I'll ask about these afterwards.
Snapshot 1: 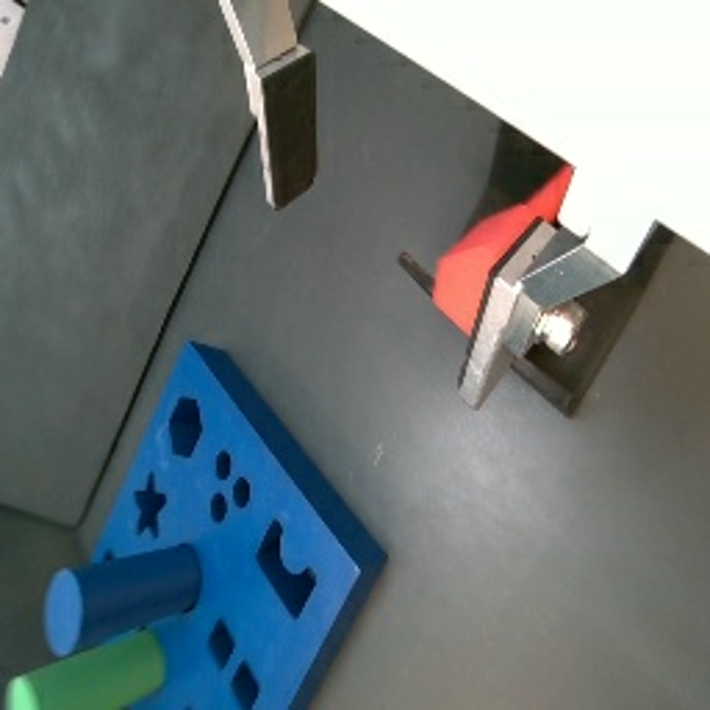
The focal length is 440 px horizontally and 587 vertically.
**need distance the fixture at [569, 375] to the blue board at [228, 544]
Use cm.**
About 27.3 centimetres.

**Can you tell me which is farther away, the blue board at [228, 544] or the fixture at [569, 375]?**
The blue board.

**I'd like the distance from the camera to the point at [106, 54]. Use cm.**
About 41.2 centimetres.

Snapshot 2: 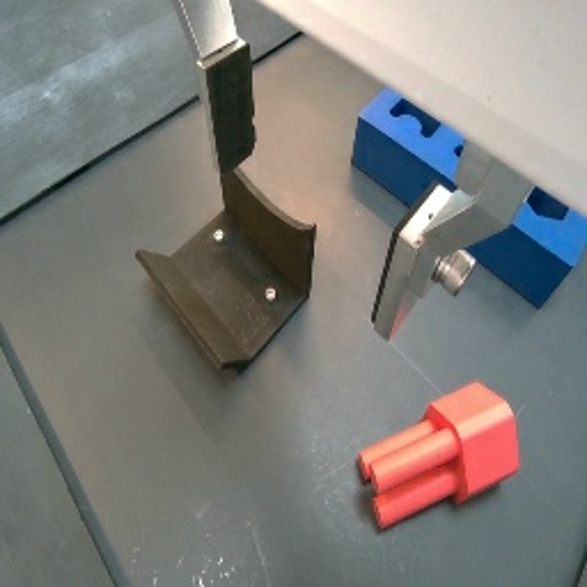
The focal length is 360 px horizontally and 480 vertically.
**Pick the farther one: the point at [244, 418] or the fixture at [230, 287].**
The fixture at [230, 287].

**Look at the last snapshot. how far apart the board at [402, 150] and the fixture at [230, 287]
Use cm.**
About 20.5 centimetres.

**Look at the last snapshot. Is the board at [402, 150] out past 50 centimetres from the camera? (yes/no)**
No.

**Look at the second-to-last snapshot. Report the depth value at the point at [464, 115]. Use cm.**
About 35.0 centimetres.

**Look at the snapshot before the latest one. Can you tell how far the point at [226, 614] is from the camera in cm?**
About 34.4 centimetres.

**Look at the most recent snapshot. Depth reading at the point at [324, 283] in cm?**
About 35.0 centimetres.

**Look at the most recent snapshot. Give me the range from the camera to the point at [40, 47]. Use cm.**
About 38.7 centimetres.

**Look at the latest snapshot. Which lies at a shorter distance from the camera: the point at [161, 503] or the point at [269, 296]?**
The point at [161, 503].

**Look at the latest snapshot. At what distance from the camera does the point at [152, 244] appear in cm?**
About 36.7 centimetres.

